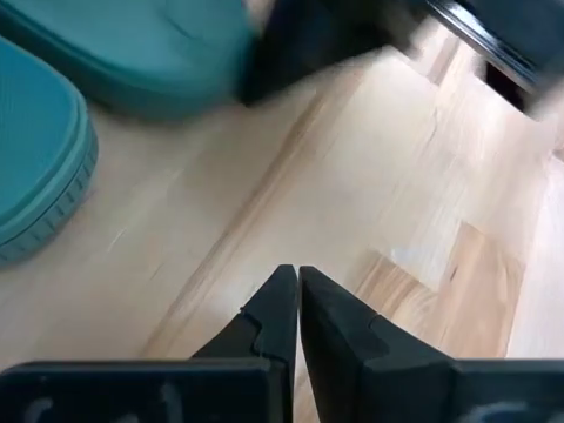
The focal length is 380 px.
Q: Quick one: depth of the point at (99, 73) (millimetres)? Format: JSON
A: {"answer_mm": 138}
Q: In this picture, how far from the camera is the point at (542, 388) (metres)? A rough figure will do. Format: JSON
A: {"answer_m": 0.04}
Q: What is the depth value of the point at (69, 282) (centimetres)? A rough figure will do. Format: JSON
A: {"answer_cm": 13}
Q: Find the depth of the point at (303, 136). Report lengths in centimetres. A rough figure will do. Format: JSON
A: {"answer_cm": 19}
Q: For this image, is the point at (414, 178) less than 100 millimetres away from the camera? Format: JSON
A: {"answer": false}
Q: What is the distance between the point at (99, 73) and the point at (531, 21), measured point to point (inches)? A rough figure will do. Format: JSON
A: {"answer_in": 5}
